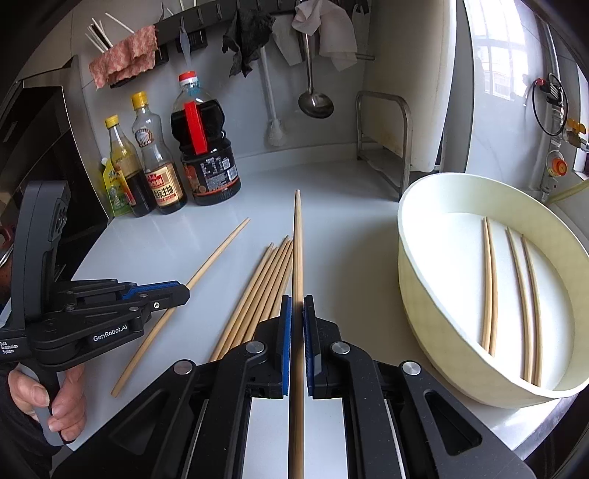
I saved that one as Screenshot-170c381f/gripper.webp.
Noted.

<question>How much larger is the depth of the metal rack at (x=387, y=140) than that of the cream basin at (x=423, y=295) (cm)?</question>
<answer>22.0 centimetres</answer>
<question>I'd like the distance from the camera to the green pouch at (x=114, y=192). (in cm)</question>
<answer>44.9 centimetres</answer>
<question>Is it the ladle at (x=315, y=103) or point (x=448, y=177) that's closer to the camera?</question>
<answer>point (x=448, y=177)</answer>
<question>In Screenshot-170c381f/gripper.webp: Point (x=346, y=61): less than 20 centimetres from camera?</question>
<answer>nope</answer>
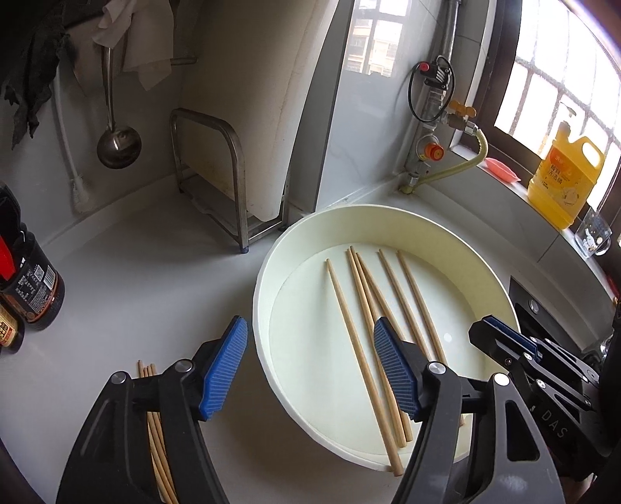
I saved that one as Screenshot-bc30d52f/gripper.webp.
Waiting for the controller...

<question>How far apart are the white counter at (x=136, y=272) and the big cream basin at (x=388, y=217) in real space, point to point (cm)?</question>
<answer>35.2 centimetres</answer>
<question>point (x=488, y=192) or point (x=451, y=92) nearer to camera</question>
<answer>point (x=451, y=92)</answer>
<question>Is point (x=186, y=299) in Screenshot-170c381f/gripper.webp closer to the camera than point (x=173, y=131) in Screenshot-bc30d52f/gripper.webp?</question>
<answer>yep</answer>
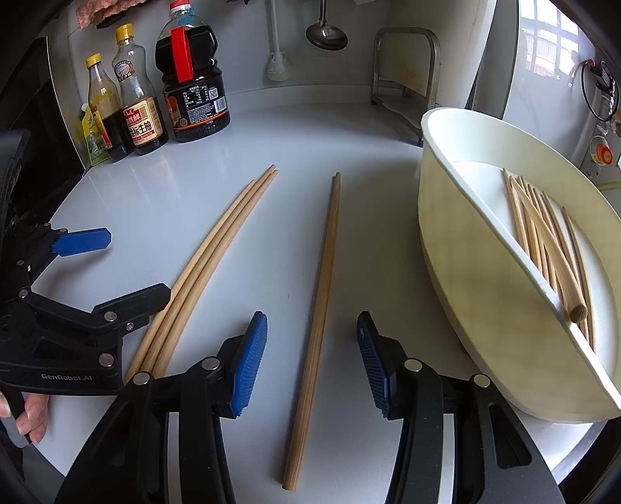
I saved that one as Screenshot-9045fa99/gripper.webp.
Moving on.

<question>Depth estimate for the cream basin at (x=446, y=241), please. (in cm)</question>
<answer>9.6 centimetres</answer>
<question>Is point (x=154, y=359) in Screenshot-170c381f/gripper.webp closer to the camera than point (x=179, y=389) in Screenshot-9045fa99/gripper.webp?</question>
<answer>nope</answer>
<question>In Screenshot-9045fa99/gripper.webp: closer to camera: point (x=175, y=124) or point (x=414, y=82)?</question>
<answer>point (x=414, y=82)</answer>
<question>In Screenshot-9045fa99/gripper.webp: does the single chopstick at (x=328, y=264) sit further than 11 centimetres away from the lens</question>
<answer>yep</answer>
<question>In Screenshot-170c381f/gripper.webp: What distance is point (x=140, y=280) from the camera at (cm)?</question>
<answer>27.4 centimetres</answer>
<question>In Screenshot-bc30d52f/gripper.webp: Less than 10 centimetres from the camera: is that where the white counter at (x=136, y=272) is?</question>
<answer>nope</answer>
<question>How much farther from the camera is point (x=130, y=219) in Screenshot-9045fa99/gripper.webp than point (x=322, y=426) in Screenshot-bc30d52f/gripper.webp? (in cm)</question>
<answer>3.6 centimetres</answer>
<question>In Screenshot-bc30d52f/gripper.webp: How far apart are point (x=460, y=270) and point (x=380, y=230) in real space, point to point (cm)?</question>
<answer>12.8 centimetres</answer>
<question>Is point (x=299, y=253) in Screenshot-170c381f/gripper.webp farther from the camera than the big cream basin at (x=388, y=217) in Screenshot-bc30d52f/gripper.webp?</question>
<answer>nope</answer>
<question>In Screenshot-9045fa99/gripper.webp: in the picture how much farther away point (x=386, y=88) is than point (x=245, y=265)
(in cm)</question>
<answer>21.1 centimetres</answer>
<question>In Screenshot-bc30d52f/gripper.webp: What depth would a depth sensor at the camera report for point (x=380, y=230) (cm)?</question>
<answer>30.9 centimetres</answer>
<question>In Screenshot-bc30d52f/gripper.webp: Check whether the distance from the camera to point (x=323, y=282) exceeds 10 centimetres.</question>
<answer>yep</answer>
